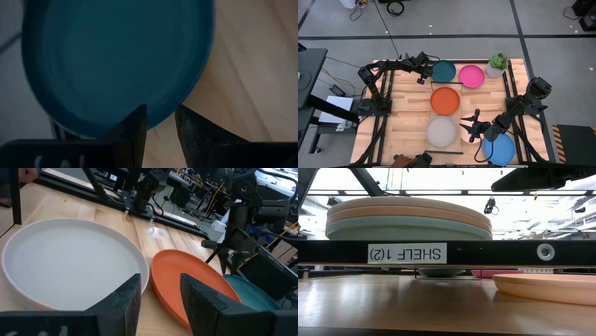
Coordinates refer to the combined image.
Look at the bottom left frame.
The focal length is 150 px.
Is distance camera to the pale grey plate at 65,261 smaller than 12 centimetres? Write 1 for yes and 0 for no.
0

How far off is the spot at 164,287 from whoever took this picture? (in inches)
10.7 inches

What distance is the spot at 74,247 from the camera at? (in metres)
0.254 metres

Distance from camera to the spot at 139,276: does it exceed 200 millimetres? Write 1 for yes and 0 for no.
0

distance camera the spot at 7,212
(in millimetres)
313 millimetres

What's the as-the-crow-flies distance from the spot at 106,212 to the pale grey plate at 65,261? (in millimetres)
314 millimetres

